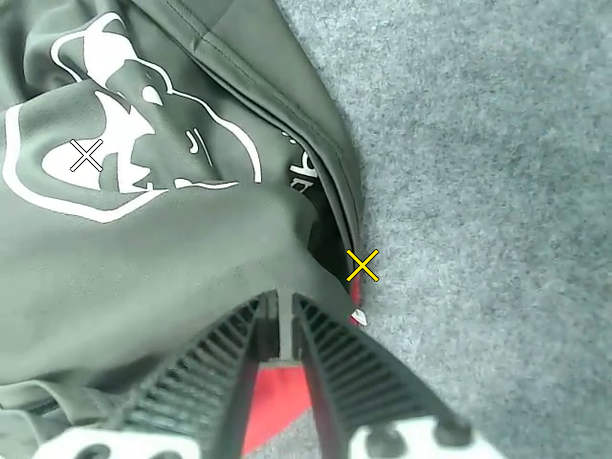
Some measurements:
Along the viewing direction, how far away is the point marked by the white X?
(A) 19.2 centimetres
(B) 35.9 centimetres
A
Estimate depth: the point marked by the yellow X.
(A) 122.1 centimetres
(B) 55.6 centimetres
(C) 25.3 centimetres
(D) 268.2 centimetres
C
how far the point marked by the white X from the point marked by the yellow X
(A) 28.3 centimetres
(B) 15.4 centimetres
B
